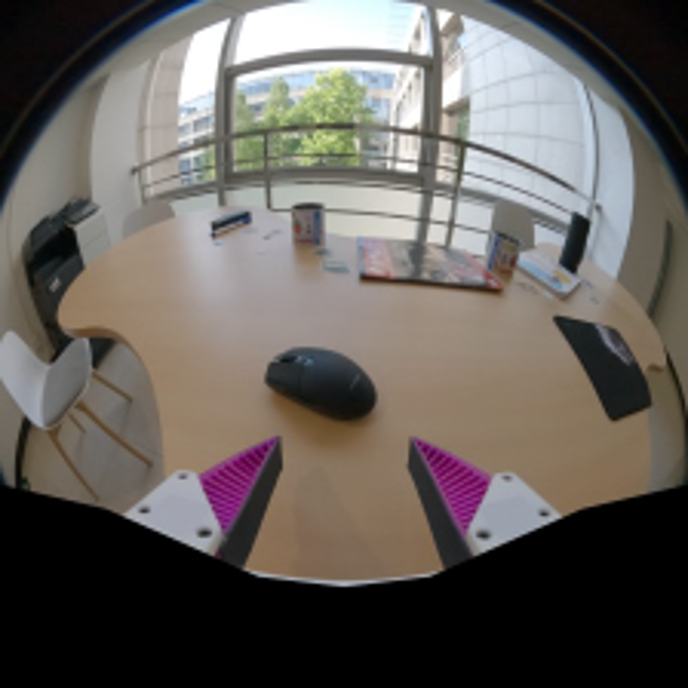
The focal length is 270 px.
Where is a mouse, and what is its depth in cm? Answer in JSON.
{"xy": [324, 382], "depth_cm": 23.7}
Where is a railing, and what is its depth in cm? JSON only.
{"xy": [449, 176], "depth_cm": 145.5}
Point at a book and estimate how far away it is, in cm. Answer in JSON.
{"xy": [379, 259], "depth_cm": 49.3}
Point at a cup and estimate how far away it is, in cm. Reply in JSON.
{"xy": [305, 219], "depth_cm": 51.2}
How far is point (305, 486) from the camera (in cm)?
19.2
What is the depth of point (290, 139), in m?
1.400
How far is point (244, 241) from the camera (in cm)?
58.4
